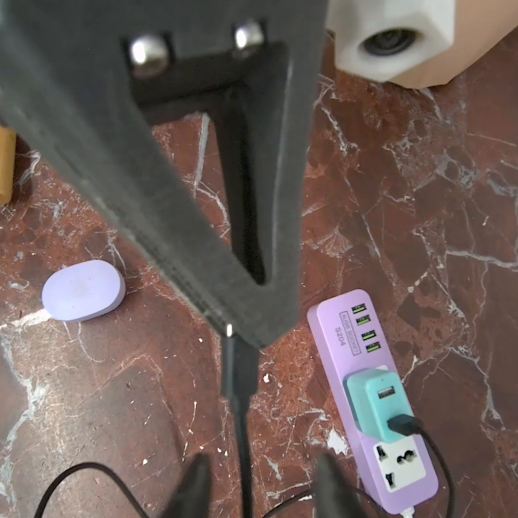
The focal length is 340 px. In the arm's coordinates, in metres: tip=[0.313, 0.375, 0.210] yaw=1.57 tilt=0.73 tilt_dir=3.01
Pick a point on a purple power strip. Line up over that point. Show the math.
Purple power strip: pixel (346, 357)
Going straight down, the gripper lands at: (234, 403)
Offset right in the picture ≈ 0.088 m
Offset up in the picture ≈ 0.036 m
Picture right, in the arm's axes = (cos(yaw), sin(yaw)) = (cos(1.57), sin(1.57)) = (0.001, 1.000)
Picture up, in the arm's axes = (-sin(yaw), cos(yaw)) = (-1.000, 0.001)
Move = offset right * picture right + offset up * picture up = 0.088 * (0.001, 1.000) + 0.036 * (-1.000, 0.001) = (-0.036, 0.088) m
Target = tip + move = (0.313, 0.375) + (-0.036, 0.088) = (0.277, 0.463) m
Distance to move = sqrt((-0.036)^2 + 0.088^2) = 0.095 m
Lined up before moving (within 0.02 m)? 0.095 >= 0.02, so no
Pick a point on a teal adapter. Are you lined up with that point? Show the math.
Teal adapter: pixel (376, 390)
Going straight down, the gripper lands at: (234, 403)
Offset right in the picture ≈ 0.091 m
Offset up in the picture ≈ 0.014 m
Picture right, in the arm's axes = (cos(yaw), sin(yaw)) = (cos(1.57), sin(1.57)) = (0.001, 1.000)
Picture up, in the arm's axes = (-sin(yaw), cos(yaw)) = (-1.000, 0.001)
Move = offset right * picture right + offset up * picture up = 0.091 * (0.001, 1.000) + 0.014 * (-1.000, 0.001) = (-0.014, 0.091) m
Target = tip + move = (0.313, 0.375) + (-0.014, 0.091) = (0.299, 0.466) m
Distance to move = sqrt((-0.014)^2 + 0.091^2) = 0.092 m
Lined up (within 0.02 m)? 0.092 >= 0.02, so no
